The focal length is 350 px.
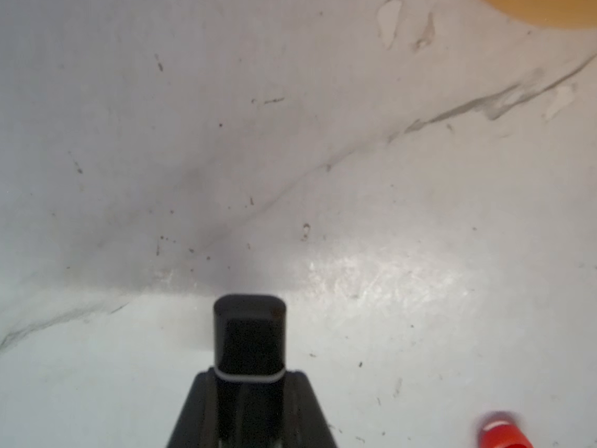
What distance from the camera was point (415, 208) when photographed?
116mm

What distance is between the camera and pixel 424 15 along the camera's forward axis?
0.096 meters

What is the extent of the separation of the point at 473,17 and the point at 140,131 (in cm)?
9.8

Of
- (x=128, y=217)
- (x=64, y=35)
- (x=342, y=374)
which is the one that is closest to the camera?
(x=64, y=35)

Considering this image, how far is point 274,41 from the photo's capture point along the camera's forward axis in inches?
3.71

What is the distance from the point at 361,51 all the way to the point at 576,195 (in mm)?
81

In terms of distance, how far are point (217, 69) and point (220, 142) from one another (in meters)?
0.019

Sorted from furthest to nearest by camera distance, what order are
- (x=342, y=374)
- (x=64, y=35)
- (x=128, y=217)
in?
(x=342, y=374) → (x=128, y=217) → (x=64, y=35)

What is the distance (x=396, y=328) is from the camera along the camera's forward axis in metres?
0.132

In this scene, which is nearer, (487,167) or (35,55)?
(35,55)

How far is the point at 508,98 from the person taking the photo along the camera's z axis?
10.7 cm

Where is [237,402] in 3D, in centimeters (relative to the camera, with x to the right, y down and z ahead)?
(-1.5, 3.8, 8.4)

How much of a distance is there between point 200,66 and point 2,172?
0.069m

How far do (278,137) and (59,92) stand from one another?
2.54 inches

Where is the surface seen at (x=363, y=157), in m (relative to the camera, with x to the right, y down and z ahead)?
(0.019, -0.019, 0.109)

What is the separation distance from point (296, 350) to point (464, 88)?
0.097 meters

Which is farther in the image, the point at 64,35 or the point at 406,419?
the point at 406,419

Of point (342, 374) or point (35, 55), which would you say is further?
point (342, 374)

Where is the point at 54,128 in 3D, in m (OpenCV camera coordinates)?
(-0.073, -0.026, 0.095)

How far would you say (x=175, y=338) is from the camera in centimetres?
12.4

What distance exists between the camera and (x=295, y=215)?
0.371 feet

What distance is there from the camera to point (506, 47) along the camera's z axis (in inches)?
4.02

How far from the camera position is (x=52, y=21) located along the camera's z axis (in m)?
0.085
